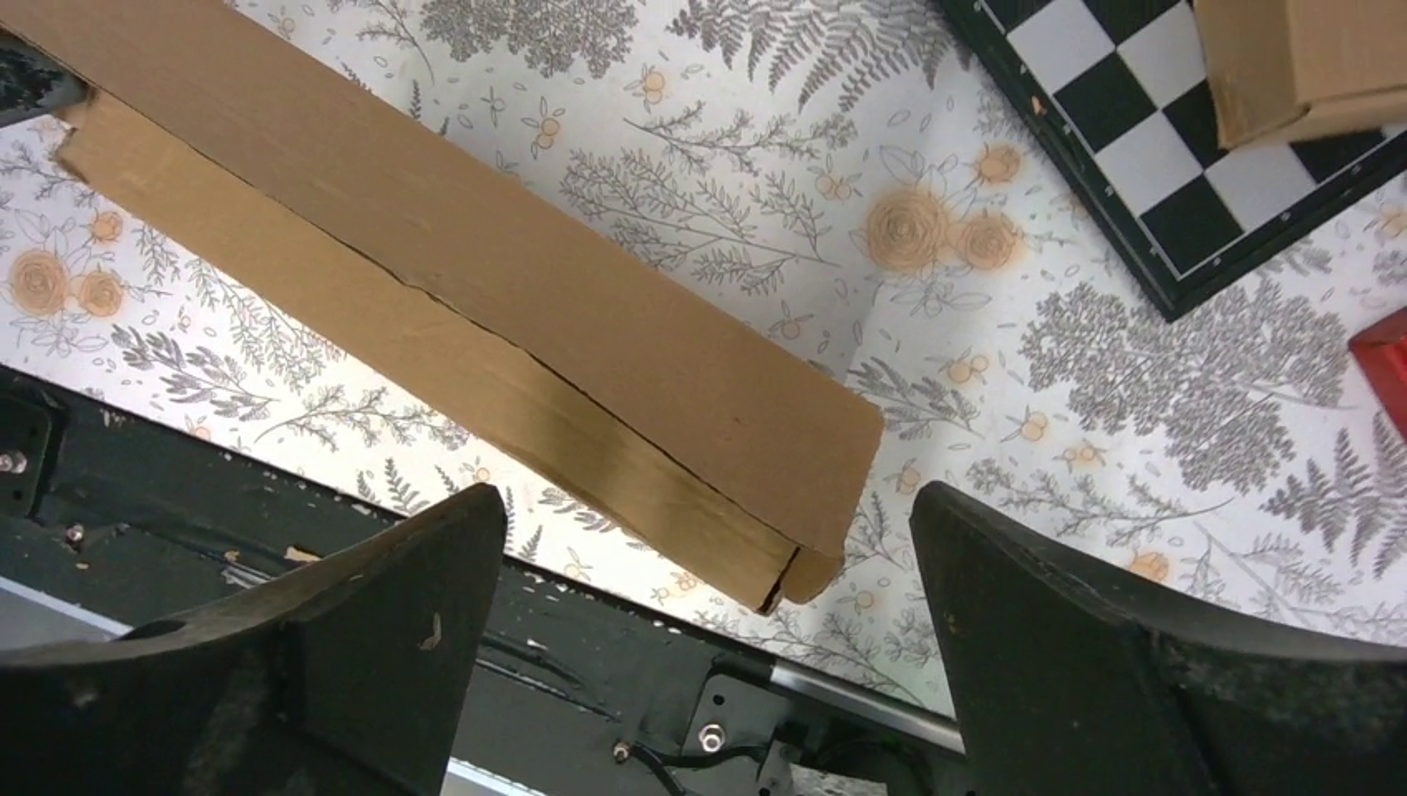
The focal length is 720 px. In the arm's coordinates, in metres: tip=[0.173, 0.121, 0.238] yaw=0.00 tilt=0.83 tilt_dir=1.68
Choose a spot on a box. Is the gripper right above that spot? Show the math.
Box: at (583, 364)
Where the gripper would land: (724, 470)
Offset right in the picture: about -0.038 m
Offset up in the picture: about 0.028 m
Picture right, in the arm's axes = (cos(yaw), sin(yaw)) = (cos(0.00), sin(0.00)) = (1.000, 0.000)
Picture up, in the arm's axes = (-sin(yaw), cos(yaw)) = (0.000, 1.000)
Move = offset right * picture right + offset up * picture up = -0.038 * (1.000, 0.000) + 0.028 * (0.000, 1.000) = (-0.038, 0.028) m
Goal = tip + move = (0.173, 0.121) + (-0.038, 0.028) = (0.135, 0.149) m
Length of the move = sqrt((-0.038)^2 + 0.028^2) = 0.047 m
Lined up (within 0.02 m)? 0.047 >= 0.02, so no
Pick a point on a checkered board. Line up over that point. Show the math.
Checkered board: at (1198, 208)
Where the gripper would land: (724, 470)
Offset right in the picture: about 0.205 m
Offset up in the picture: about 0.102 m
Picture right, in the arm's axes = (cos(yaw), sin(yaw)) = (cos(0.00), sin(0.00)) = (1.000, 0.000)
Picture up, in the arm's axes = (-sin(yaw), cos(yaw)) = (0.000, 1.000)
Move = offset right * picture right + offset up * picture up = 0.205 * (1.000, 0.000) + 0.102 * (0.000, 1.000) = (0.205, 0.102) m
Goal = tip + move = (0.173, 0.121) + (0.205, 0.102) = (0.378, 0.223) m
Length of the move = sqrt(0.205^2 + 0.102^2) = 0.229 m
Lined up to begin with (within 0.02 m)? 0.229 >= 0.02, so no
